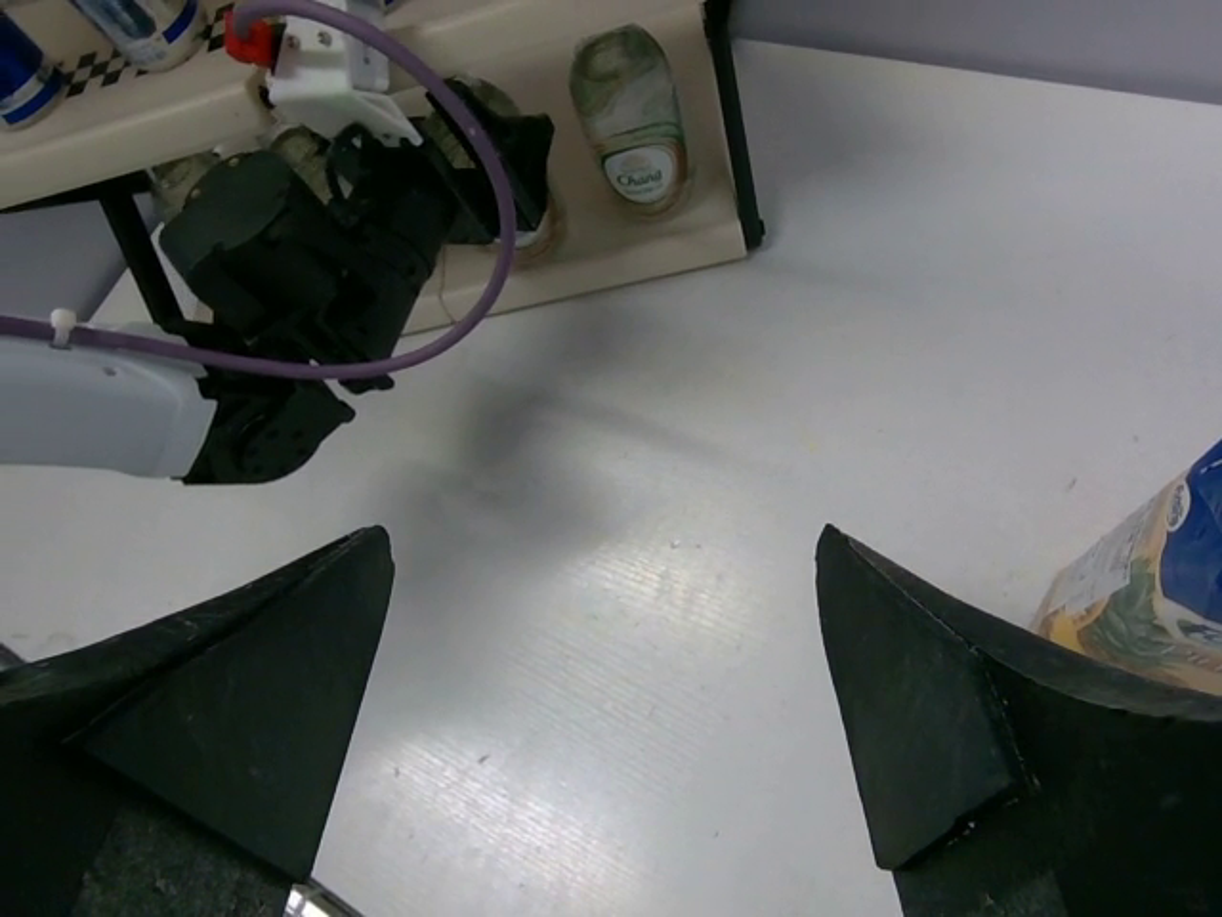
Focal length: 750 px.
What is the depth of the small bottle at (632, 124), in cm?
47.4
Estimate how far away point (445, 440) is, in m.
0.550
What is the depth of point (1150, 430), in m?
0.432
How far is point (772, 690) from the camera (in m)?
0.431
